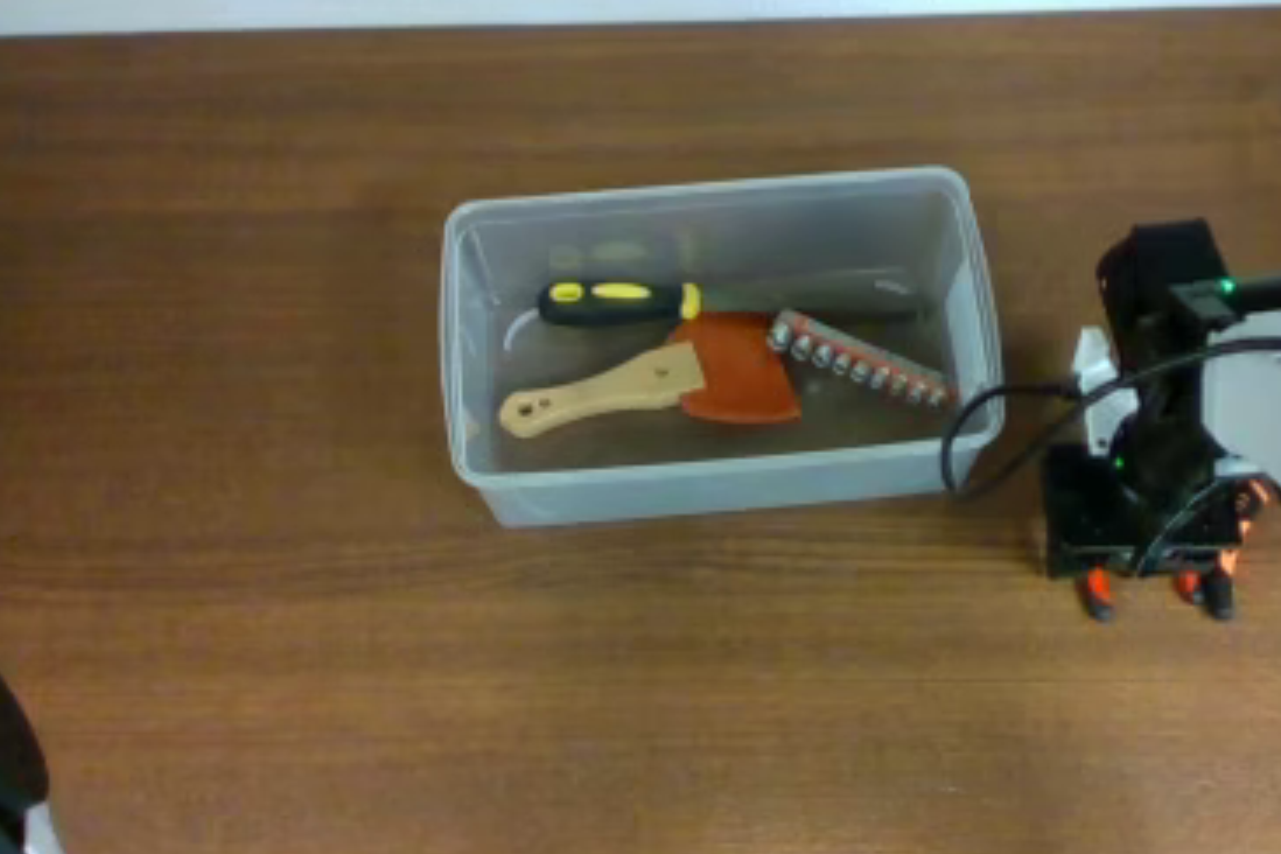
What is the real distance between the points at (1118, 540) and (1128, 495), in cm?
3.4
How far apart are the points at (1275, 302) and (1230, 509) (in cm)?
20.0
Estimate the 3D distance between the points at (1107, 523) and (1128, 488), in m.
0.037
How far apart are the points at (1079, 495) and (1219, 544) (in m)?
0.079
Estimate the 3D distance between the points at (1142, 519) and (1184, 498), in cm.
2.7
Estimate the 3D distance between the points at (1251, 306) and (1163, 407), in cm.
6.4
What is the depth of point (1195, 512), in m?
0.825
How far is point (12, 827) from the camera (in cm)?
55.7
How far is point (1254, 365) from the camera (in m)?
0.657
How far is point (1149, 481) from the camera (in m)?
0.806
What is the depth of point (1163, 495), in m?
0.808
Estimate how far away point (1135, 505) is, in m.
0.828
